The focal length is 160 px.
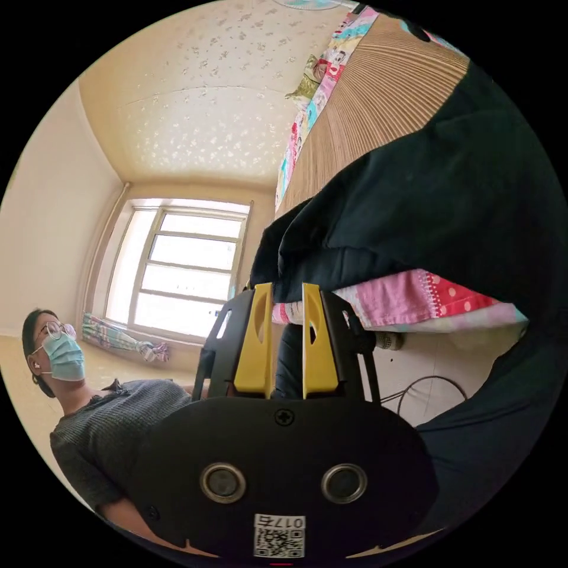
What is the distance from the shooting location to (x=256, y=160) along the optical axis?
74.81 inches

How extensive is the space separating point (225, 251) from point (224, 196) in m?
0.945

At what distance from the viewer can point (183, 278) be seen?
2.346 meters

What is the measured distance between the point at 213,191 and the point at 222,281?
1.527m

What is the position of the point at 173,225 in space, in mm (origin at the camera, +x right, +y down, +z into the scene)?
(-1971, -1166, 2433)

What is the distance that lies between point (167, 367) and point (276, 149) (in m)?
3.358

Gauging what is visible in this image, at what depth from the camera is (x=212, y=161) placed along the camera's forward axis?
1871mm

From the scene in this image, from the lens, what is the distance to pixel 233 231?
8.514 feet

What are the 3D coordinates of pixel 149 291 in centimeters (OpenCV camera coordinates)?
(-217.2, 1.9, 216.0)

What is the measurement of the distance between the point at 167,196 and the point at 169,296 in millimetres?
1735

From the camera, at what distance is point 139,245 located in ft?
7.336

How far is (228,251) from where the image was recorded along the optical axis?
8.351 feet

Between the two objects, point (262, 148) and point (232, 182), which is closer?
point (262, 148)

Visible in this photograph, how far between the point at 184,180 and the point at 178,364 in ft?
9.787

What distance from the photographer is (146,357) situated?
1698 mm

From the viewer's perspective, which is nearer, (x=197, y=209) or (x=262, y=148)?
(x=262, y=148)

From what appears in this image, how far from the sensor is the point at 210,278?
2.433 m

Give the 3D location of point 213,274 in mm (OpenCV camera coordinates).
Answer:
(-1097, -252, 2451)

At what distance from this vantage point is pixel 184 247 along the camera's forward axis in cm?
242.7

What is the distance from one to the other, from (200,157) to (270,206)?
1356 millimetres
